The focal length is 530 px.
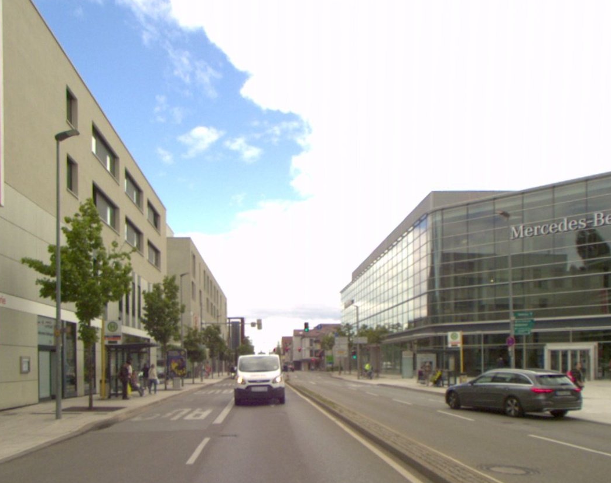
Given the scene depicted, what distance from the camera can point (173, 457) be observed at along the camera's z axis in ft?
29.6

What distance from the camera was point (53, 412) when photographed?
52.2 ft

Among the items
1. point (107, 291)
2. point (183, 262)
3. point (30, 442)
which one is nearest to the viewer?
point (30, 442)

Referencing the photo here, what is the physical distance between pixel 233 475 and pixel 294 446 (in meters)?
2.78

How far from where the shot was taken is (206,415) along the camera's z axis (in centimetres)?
1645

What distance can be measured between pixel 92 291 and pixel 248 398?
267 inches

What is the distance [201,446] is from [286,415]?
20.3 feet

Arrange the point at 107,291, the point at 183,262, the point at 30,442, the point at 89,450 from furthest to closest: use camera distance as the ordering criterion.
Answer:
the point at 183,262 > the point at 107,291 > the point at 30,442 > the point at 89,450

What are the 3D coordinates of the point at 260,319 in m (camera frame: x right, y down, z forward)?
(-5.43, 7.67, 51.94)

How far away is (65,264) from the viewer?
1629 cm

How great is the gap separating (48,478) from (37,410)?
440 inches

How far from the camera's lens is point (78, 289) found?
16.9 metres

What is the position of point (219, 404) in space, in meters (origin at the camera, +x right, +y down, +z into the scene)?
(-3.94, 6.63, 20.88)

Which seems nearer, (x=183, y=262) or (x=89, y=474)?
(x=89, y=474)

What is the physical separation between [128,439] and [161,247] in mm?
33474

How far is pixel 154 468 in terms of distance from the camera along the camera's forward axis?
8051 mm

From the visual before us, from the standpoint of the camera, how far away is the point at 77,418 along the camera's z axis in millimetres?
14436

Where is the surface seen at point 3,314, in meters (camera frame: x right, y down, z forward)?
(-10.15, 2.27, 16.35)

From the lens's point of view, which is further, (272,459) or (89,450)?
(89,450)

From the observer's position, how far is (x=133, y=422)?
594 inches

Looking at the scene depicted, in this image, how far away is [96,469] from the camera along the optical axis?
26.0ft

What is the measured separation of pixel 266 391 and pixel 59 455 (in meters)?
11.2

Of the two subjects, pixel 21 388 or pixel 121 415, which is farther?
pixel 21 388
